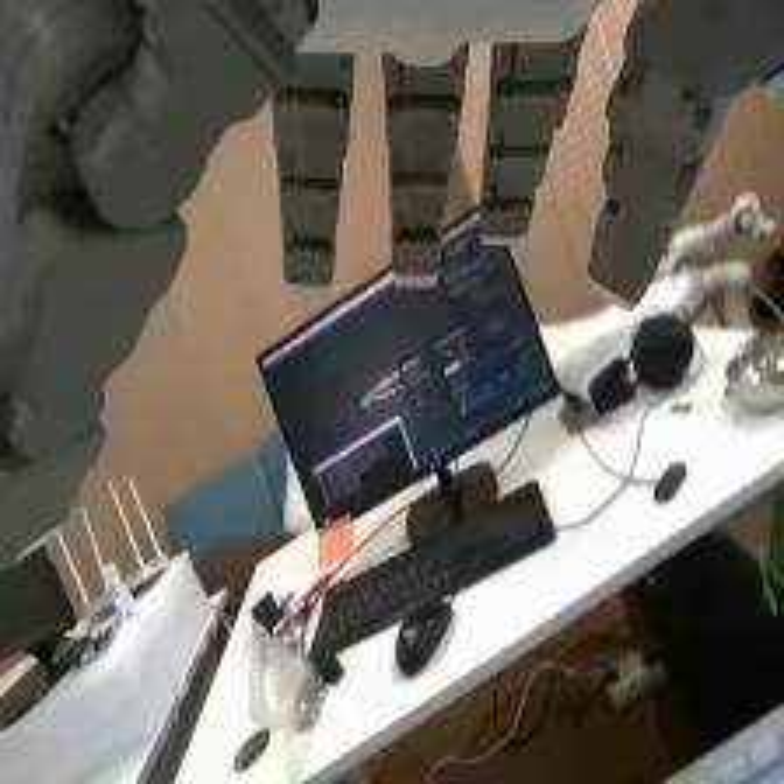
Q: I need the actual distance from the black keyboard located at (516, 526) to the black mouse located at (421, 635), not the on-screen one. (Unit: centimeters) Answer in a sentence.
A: The straight-line distance between the black keyboard located at (516, 526) and the black mouse located at (421, 635) is 22.5 centimeters.
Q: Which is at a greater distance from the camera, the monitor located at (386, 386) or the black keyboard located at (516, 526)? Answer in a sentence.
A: Comparing the black keyboard located at (516, 526) and the monitor located at (386, 386), the more distant object is the monitor.
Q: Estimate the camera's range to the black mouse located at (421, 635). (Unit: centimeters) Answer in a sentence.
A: Measured from the camera, the black mouse located at (421, 635) is 67.4 centimeters away.
